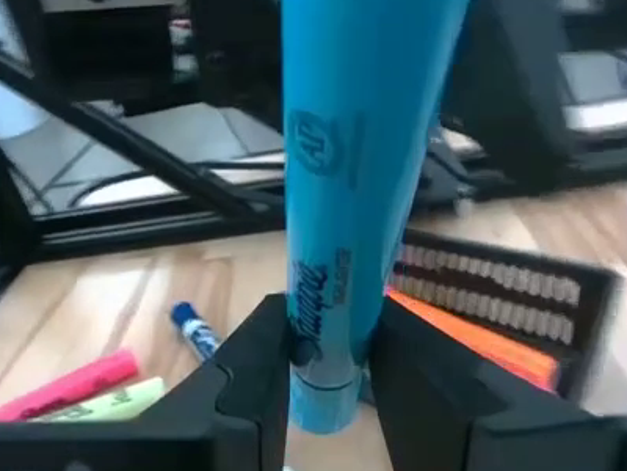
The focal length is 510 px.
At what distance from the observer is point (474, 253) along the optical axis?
0.32m

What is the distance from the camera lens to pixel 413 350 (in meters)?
0.08

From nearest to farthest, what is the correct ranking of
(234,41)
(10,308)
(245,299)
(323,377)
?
(323,377) → (234,41) → (245,299) → (10,308)

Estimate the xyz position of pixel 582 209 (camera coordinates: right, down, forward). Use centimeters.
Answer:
(21.0, -2.1, 41.2)

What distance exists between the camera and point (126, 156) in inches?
16.42

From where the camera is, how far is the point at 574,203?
422 millimetres

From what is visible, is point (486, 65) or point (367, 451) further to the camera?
point (367, 451)

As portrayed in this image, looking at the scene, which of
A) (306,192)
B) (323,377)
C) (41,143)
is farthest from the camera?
(41,143)

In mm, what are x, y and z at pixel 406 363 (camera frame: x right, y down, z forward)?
(14, 20, 80)

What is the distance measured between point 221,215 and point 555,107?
39.3 centimetres

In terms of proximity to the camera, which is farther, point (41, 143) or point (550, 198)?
point (41, 143)

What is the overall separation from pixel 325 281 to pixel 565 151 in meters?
0.04

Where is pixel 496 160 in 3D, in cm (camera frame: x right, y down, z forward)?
(3.6, -1.5, 10.4)

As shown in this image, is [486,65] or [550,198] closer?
[486,65]

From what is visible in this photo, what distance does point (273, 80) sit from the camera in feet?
0.44

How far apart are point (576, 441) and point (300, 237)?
0.04 meters

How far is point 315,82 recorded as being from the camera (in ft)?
0.18

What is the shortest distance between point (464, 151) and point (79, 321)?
1.204ft

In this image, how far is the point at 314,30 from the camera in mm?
51

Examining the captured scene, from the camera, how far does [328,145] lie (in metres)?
0.06

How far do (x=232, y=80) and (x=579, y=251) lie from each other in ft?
1.05

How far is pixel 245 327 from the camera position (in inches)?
3.45

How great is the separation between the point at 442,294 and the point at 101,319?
256 millimetres
